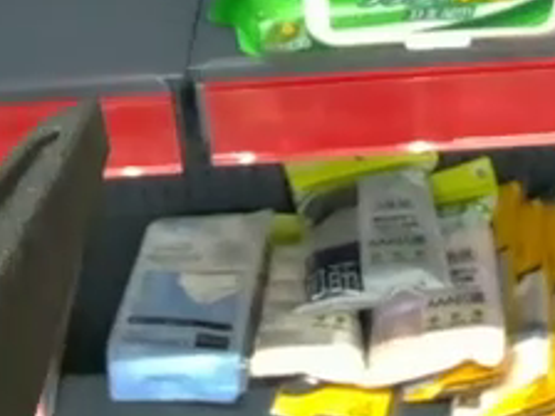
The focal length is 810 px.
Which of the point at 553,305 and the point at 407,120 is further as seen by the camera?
the point at 553,305

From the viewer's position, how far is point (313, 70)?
1.208 feet

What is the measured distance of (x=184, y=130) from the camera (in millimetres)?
392

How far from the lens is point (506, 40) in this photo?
352 millimetres

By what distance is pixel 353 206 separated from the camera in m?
0.74

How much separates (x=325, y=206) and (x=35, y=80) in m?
0.41

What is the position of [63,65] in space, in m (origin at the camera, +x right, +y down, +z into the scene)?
(-0.102, -0.068, 0.399)

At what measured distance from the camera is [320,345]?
70.0 cm

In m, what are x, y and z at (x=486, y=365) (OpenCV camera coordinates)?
(0.164, 0.124, 0.638)

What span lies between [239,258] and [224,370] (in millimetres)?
113

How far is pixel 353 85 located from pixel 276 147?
4.7 cm

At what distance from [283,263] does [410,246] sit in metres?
0.13

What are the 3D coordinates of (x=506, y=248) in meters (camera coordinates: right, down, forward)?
(0.205, 0.038, 0.722)

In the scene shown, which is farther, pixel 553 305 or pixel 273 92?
pixel 553 305

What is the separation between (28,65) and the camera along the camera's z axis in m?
0.40

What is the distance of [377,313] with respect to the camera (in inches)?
27.47

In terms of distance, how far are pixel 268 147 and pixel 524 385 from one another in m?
0.36

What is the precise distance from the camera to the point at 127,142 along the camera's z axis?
39.0 centimetres

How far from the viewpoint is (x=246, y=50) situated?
1.248 ft

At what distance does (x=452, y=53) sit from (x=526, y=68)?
33mm
